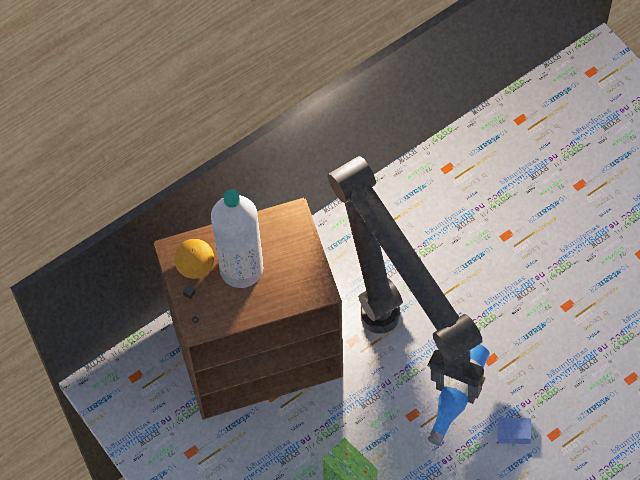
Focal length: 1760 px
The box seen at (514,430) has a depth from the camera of 12.4ft.
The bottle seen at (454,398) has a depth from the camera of 12.1ft.
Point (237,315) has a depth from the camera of 11.5ft.
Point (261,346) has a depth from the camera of 11.9ft.
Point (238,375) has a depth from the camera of 12.2ft.
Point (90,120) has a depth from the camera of 16.6ft.
